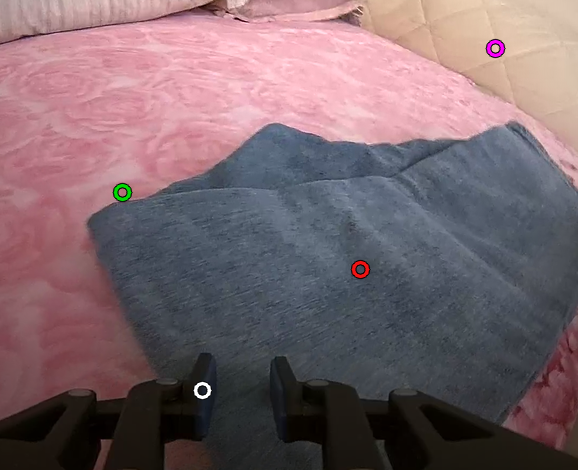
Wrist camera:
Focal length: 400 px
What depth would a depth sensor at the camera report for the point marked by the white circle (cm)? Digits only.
10.2
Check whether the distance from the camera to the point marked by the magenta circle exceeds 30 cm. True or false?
True
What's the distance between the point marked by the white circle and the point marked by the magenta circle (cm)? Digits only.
98.9
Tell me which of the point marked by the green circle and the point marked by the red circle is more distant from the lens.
point marked by the green circle
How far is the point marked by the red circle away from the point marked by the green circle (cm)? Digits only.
18.1
